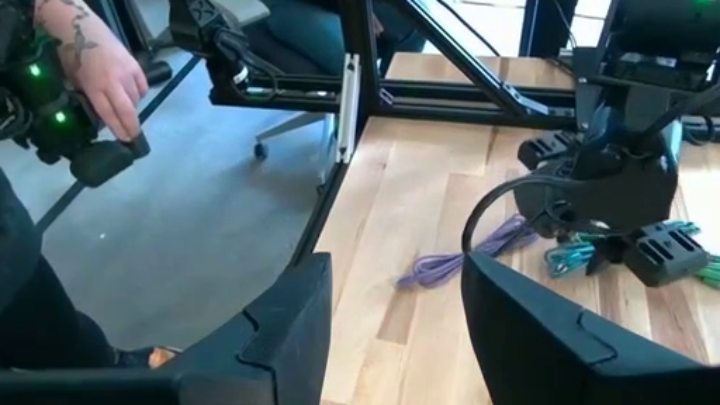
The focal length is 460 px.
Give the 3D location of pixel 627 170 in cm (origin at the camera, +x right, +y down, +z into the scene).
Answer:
(16.7, -2.0, 28.1)

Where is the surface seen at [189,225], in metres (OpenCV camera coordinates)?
(-0.657, 0.089, 1.751)

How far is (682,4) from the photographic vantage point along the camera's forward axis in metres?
0.269

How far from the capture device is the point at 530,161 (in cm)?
44.6

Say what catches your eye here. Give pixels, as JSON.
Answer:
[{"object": "green cable", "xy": [580, 258]}]

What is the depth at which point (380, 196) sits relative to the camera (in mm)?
595

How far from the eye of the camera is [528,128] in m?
0.646

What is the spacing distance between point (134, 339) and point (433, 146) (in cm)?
125.9

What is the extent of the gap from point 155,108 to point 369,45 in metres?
2.053

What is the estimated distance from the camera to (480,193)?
0.577 m

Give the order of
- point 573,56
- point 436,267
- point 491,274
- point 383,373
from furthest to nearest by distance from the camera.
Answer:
point 573,56
point 436,267
point 383,373
point 491,274

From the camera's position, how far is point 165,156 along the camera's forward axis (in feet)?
6.763

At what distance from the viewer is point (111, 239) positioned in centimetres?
175.1

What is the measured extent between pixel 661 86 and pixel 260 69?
63.6 cm

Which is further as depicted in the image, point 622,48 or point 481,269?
point 622,48

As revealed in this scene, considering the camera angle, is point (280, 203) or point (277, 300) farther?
point (280, 203)

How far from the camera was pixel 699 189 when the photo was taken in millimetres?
539

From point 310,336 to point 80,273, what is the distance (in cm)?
188.8
